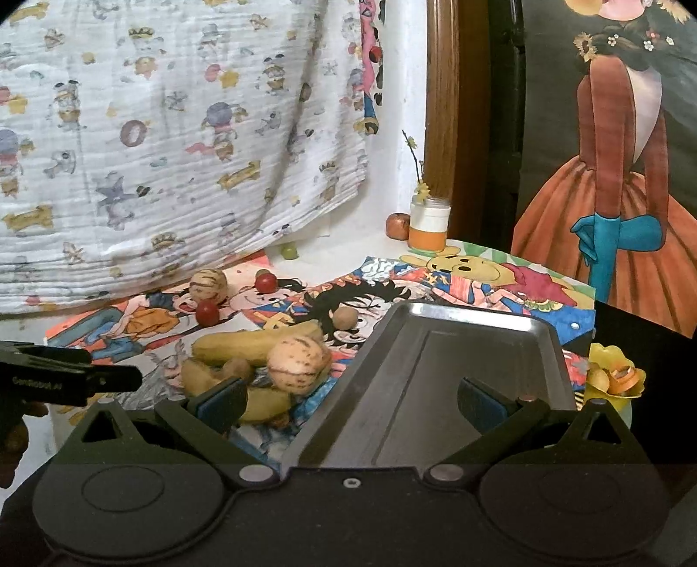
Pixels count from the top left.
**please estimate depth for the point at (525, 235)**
The distance between the lens and the point at (525, 235) is 76.7 cm.

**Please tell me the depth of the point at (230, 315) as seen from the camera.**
The z-distance from the camera to the point at (230, 315) is 38.6 cm.

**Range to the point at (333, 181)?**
Along the camera's viewing axis, the point at (333, 181) is 55.8 cm out.

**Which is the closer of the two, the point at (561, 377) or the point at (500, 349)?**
In the comparison between the point at (561, 377) and the point at (500, 349), the closer to the camera is the point at (561, 377).

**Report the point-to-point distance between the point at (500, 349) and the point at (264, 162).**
Between the point at (500, 349) and the point at (264, 162), the distance is 40.7 cm.

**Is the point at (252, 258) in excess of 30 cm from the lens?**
Yes

